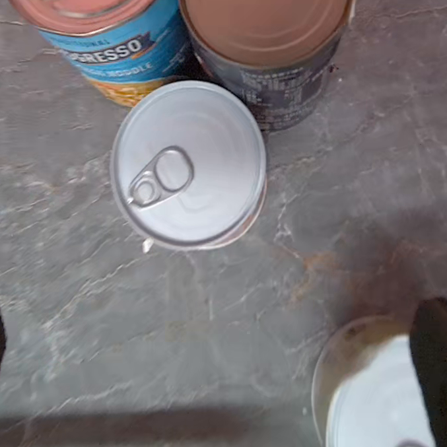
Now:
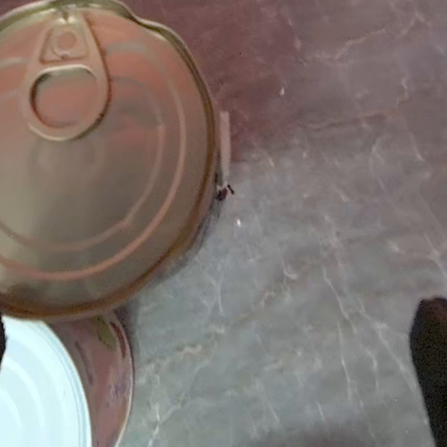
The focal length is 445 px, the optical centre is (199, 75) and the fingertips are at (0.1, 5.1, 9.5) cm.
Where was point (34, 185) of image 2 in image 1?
[242, 3]
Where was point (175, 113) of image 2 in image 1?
out of view
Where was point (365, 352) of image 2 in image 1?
[436, 164]
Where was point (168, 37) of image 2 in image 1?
out of view
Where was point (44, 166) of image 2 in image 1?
out of view
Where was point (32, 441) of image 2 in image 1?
[226, 163]
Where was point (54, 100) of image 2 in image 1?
out of view
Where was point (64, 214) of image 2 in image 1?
[261, 19]
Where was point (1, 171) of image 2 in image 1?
out of view
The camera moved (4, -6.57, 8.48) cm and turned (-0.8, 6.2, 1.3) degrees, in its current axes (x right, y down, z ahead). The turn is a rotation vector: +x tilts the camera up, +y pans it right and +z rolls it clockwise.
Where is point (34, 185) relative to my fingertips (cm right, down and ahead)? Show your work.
Match in image 1: (242, 3)
Lens distortion: small, but non-square pixels can throw off triangulation
Depth ≈ 10.7 cm
Right of the camera = (x - centre x) * depth / focal length = (34 - 199) * 10.7 / 445 = -4.0 cm
Down from the camera = (y - centre y) * depth / focal length = (185 - 75) * 10.7 / 445 = 2.6 cm
From the fingertips = (right, down, depth) - fingertips = (-4.0, 2.6, 10.7) - (0.1, 5.1, 9.5) = (-4.1, -2.5, 1.2) cm
Is that point where the fingertips would close? no
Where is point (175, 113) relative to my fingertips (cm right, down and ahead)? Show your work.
Match in image 1: out of view, so can't triangulate
Depth ≈ 11.0 cm
Right of the camera = (x - centre x) * depth / focal length = (175 - 199) * 11.0 / 445 = -0.6 cm
Down from the camera = (y - centre y) * depth / focal length = (113 - 75) * 11.0 / 445 = 0.9 cm
From the fingertips = (right, down, depth) - fingertips = (-0.6, 0.9, 11.0) - (0.1, 5.1, 9.5) = (-0.7, -4.2, 1.5) cm
Is that point where the fingertips would close? no
